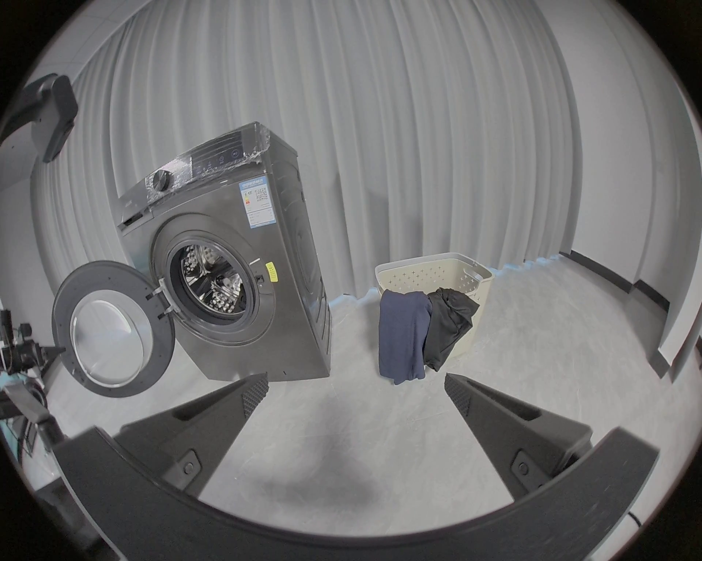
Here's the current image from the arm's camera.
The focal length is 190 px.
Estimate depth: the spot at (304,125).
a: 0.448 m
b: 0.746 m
b
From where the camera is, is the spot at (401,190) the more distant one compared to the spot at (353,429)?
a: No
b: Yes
b
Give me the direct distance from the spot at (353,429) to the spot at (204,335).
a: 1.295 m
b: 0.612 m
b
